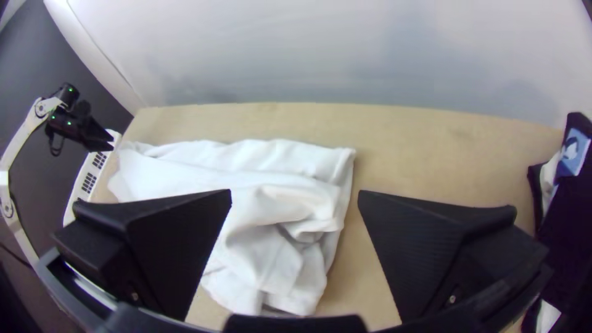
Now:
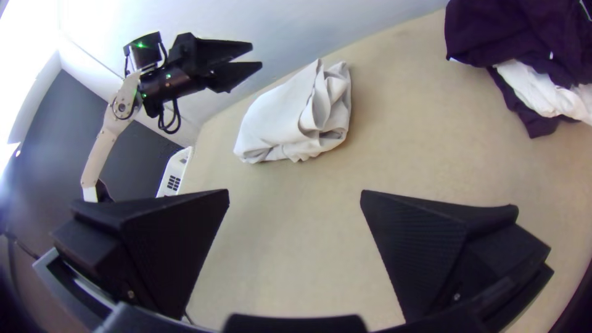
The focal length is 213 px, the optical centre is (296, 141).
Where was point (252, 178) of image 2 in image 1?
hidden
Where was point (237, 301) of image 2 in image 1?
out of view
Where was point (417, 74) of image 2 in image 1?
hidden
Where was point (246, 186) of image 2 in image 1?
hidden
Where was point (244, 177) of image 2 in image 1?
hidden
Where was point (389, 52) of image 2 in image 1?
[432, 165]
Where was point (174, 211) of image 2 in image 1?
on the gripper
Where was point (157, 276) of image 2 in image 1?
on the gripper
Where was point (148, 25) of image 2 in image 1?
out of view
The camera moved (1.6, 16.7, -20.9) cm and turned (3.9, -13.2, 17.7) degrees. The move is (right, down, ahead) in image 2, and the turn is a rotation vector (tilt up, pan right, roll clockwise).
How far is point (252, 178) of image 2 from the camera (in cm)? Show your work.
In image 1: hidden, so can't triangulate
Depth ≈ 47.9 cm
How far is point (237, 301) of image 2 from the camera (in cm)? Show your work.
In image 1: out of view, so can't triangulate
Depth ≈ 32.7 cm
